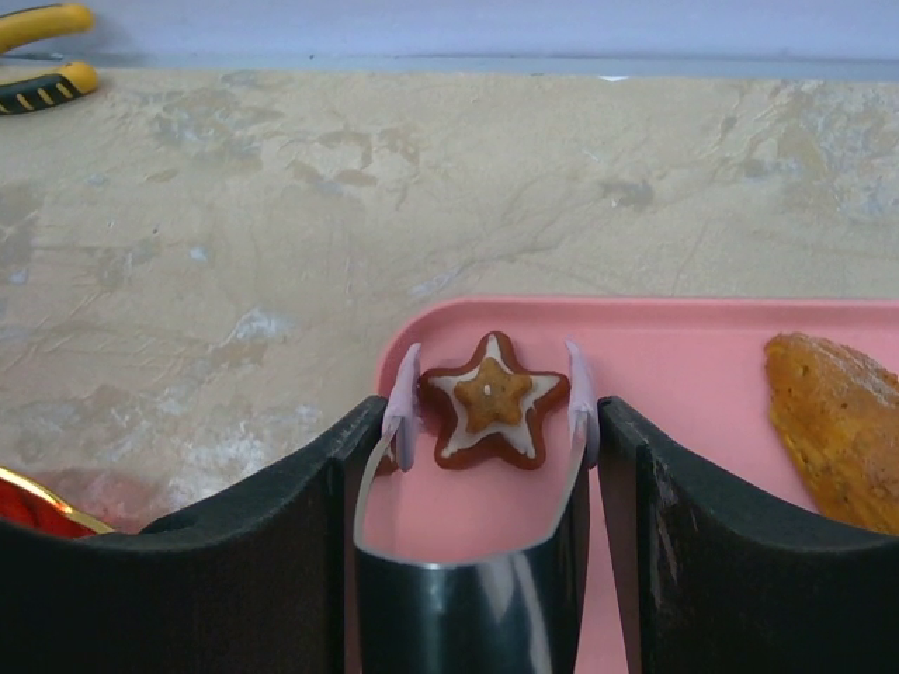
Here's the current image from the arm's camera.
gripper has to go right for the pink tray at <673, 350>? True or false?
true

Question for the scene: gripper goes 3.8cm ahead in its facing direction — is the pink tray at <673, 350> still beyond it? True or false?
true

